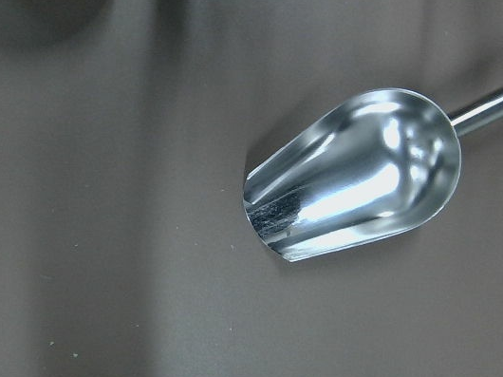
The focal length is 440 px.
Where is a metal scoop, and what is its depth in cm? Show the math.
Position in the image: (373, 169)
Edges: (377, 90), (419, 225)
Span in pixels = sqrt((419 - 377)**2 + (225 - 90)**2) = 141 px
Real span ~ 9.8 cm
Depth = focal length * real span / span in pixels = 440 * 9.8 / 141 = 30.6 cm
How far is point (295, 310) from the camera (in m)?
0.335
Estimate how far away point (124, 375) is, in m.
0.332
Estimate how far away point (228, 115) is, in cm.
32.3
